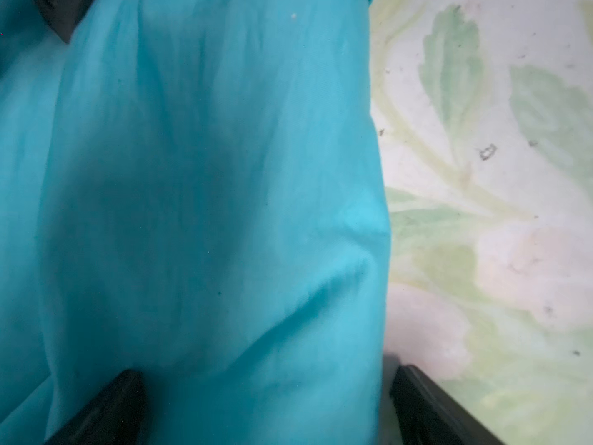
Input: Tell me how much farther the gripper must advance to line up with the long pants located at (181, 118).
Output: 37 mm.
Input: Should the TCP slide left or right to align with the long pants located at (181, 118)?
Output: Left.
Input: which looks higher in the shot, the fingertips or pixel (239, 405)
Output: The fingertips.
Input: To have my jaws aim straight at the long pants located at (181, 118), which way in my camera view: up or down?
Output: Up.
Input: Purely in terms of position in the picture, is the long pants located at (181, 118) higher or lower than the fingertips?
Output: Higher.
